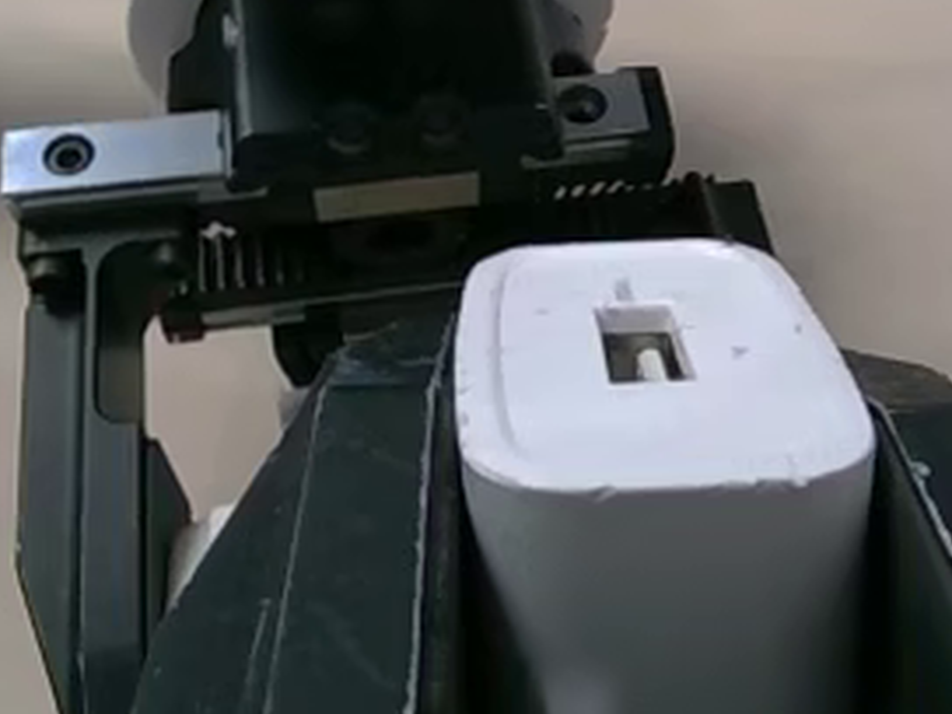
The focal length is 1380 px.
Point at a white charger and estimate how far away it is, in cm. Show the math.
Pixel: (659, 411)
Edges: (498, 635), (855, 635)
Span in pixels = 855 − 498 = 357 px
Real span ≈ 1.8 cm
Distance = focal length × real span ÷ span in pixels = 1380 × 1.8 ÷ 357 = 7.0 cm
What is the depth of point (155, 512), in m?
0.133
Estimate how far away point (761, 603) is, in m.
0.068
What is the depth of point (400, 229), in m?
0.156
